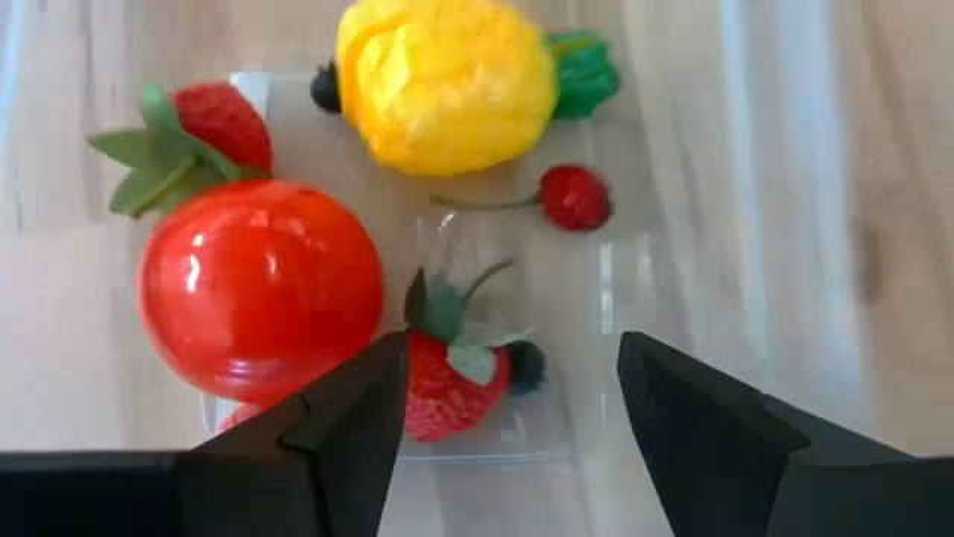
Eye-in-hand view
Is the tool tip closer to the strawberry at (447, 379) or the big red tomato at (255, 284)? the strawberry
So how far away from us is the cherry at (574, 197) in this picture? No need to be exact. Spell it out. one hundred forty-seven millimetres
does the dark berry at (522, 366) fall within 15 millimetres of gripper tips
Answer yes or no. no
quick one: wrist camera frame, up or down for the fingers to point at the cherry at (574, 197) up
I need to line up with the cherry at (574, 197). How far sideways? No need to be exact. Spell it out. eighteen millimetres right
